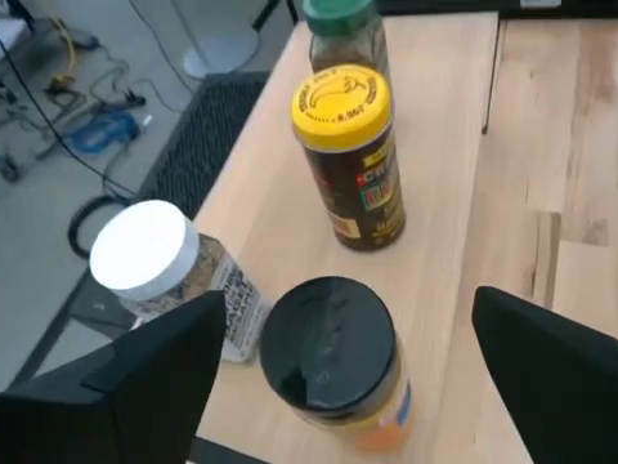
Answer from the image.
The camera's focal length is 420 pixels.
Length of the straight line joining point (9,382) and point (49,309) (m)? 0.25 m
Length of the straight line joining point (32,261) and point (164,35) (m)? 1.44 m
Length of the straight line joining point (390,119) and point (496,364) (m)? 0.13 m
In this image, is point (164,35) over 5 m away from the camera? True or false? false
Can you tell how far point (9,382) is from the camera (m)? 1.35 m
how much farther is point (390,119) compared to point (540,374)
Report lengths in m. 0.12 m
